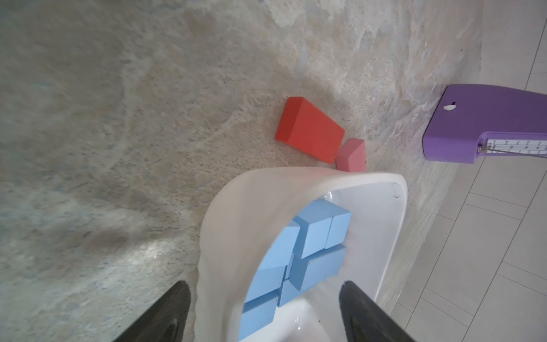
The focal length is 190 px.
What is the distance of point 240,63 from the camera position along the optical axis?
0.105m

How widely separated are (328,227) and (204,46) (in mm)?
141

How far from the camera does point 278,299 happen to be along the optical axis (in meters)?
0.156

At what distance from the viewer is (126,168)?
88mm

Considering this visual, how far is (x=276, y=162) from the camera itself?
14.2 centimetres

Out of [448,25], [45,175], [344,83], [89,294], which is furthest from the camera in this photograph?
[448,25]

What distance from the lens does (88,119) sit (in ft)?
0.248

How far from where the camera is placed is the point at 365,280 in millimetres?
185

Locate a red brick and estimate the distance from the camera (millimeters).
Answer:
[309,132], 133 millimeters

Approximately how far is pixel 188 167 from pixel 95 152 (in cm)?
3.8

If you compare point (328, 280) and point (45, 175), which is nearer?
point (45, 175)

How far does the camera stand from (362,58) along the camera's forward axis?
167mm

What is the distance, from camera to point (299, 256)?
0.474ft

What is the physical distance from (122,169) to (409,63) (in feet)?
0.962

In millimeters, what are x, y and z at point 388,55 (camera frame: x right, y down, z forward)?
(122, -115, 188)

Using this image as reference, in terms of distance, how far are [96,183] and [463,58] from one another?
51.5 centimetres

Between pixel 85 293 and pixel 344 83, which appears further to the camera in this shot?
pixel 344 83

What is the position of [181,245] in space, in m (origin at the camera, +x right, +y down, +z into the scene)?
(-0.050, 0.037, 0.115)
